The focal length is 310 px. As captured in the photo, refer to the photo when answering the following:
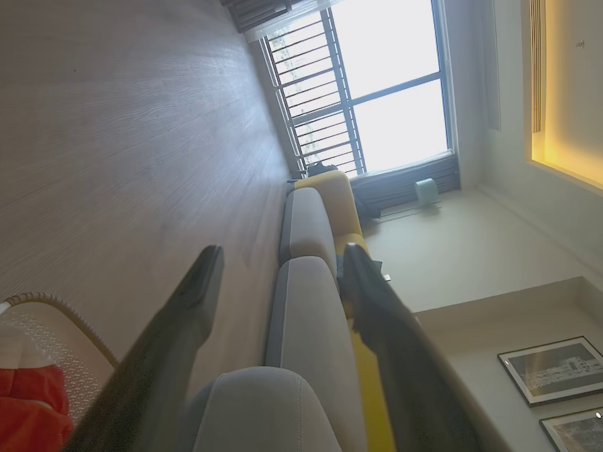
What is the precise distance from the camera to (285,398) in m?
0.678

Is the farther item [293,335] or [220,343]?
[293,335]

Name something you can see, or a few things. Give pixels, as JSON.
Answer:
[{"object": "window", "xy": [394, 95]}]

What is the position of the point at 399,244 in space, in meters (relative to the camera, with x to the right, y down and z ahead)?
(0.962, 0.182, 3.099)

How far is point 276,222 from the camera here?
2301 millimetres

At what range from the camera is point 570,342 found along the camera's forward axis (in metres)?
2.118

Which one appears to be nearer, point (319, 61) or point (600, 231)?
point (600, 231)

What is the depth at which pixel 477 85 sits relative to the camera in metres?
3.150

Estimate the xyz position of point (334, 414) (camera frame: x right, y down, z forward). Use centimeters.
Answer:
(11.0, 63.3, 105.1)

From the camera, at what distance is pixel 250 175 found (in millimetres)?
1943

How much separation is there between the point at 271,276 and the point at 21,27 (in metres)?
1.496

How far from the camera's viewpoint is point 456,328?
2387 millimetres

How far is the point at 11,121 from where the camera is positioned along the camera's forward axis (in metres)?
0.523

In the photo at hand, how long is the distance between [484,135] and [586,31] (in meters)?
1.442

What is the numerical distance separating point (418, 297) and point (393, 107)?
2.183 m

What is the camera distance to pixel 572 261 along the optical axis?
2.399 meters

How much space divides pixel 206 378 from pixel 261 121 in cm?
229.6
